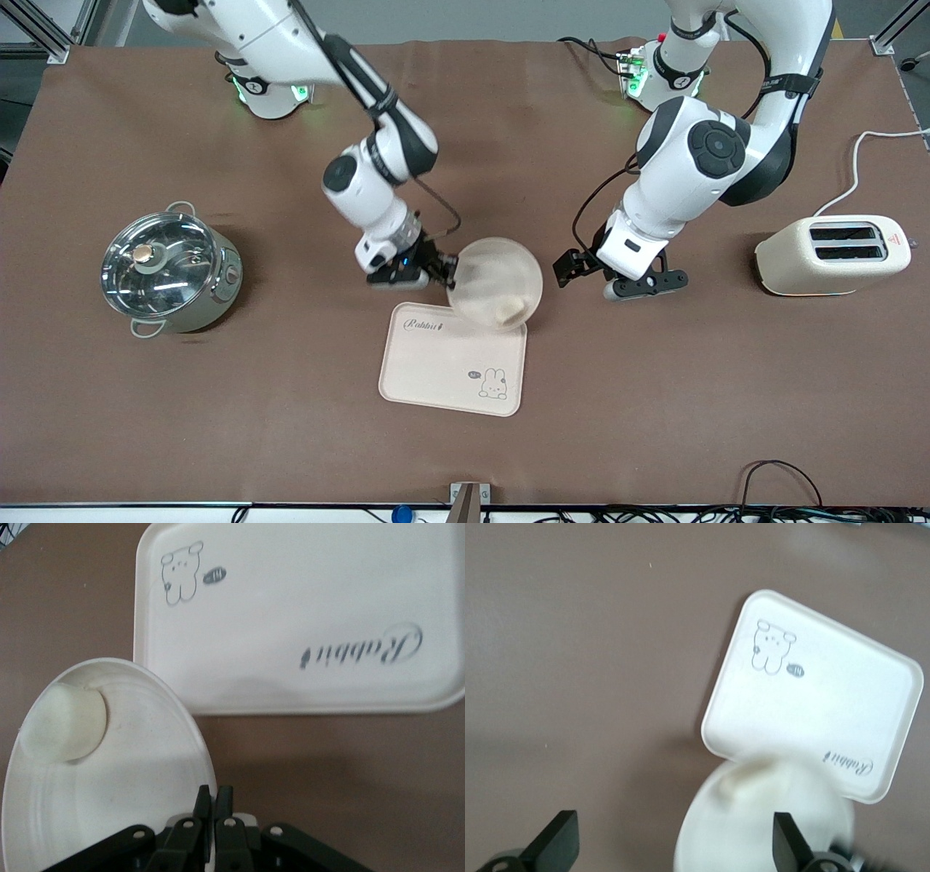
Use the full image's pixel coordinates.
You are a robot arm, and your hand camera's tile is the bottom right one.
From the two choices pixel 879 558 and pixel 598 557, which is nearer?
pixel 598 557

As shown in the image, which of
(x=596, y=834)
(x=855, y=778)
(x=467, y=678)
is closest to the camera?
(x=467, y=678)

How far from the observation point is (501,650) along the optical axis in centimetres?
36.1

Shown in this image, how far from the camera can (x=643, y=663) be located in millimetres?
401

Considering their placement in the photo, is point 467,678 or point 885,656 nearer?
point 467,678

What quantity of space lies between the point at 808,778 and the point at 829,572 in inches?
11.78

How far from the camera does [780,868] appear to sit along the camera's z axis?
0.440 feet

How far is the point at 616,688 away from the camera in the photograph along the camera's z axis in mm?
394

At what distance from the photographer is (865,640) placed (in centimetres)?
47.4

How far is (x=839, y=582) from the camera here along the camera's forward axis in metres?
0.47

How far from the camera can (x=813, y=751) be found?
17.93 inches

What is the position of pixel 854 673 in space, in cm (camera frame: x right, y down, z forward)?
(22.3, -3.4, 47.2)

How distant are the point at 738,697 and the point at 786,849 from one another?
0.31m

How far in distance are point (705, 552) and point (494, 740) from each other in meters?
0.33

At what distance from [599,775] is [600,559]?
253 millimetres

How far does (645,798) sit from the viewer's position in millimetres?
407

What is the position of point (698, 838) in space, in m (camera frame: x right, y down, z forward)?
(0.000, 0.124, 0.287)

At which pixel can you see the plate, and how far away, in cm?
(762, 861), 29.0 cm
